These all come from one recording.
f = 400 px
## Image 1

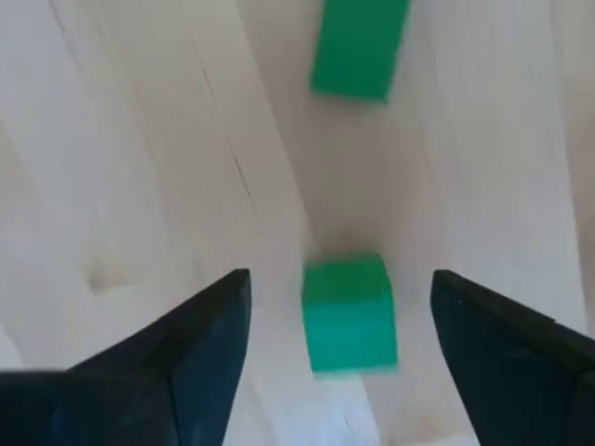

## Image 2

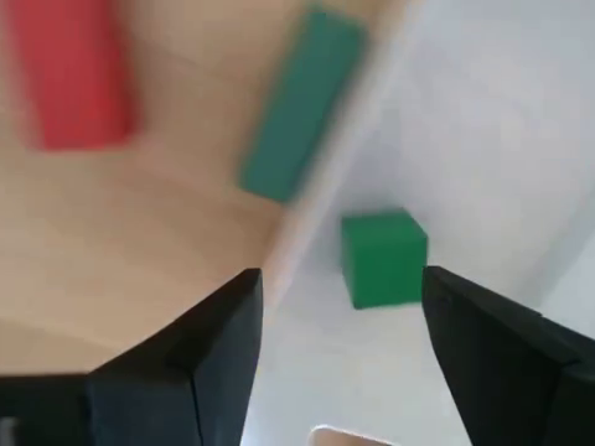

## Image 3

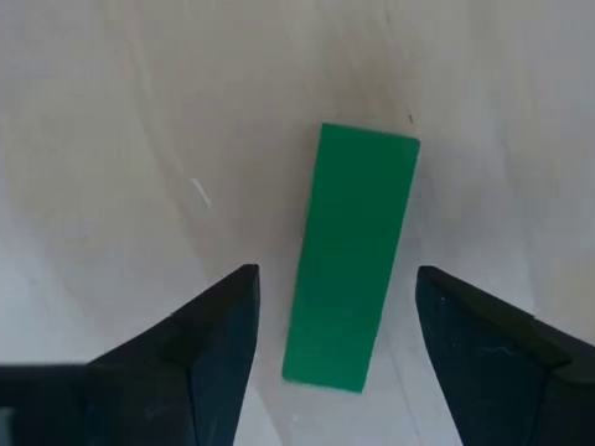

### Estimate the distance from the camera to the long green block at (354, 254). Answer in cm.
I'd say 10.9 centimetres.

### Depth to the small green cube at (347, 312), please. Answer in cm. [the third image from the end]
Roughly 12.4 centimetres.

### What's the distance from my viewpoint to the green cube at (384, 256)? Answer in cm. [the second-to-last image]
Looks like 16.1 centimetres.

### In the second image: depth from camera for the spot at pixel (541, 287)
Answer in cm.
It's 20.4 centimetres away.

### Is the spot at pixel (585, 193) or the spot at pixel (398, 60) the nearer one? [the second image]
The spot at pixel (398, 60), by the look of it.

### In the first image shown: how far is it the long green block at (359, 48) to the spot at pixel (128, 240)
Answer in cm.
Best guess: 11.2 centimetres.

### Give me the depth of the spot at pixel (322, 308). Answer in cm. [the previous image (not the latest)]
I'd estimate 20.4 centimetres.

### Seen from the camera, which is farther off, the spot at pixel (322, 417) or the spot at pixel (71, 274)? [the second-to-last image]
The spot at pixel (322, 417) sits farther back.

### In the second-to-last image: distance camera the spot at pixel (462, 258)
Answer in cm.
It's about 19.6 centimetres away.

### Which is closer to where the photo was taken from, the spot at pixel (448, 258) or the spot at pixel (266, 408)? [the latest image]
The nearer one is the spot at pixel (448, 258).

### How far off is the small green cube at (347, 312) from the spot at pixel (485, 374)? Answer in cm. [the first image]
The distance is about 5.1 centimetres.

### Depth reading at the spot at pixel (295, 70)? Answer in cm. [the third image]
Looks like 10.9 centimetres.

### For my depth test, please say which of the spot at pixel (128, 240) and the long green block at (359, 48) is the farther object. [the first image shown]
The spot at pixel (128, 240) is the farther one.

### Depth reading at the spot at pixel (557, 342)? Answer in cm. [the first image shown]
About 6.4 centimetres.

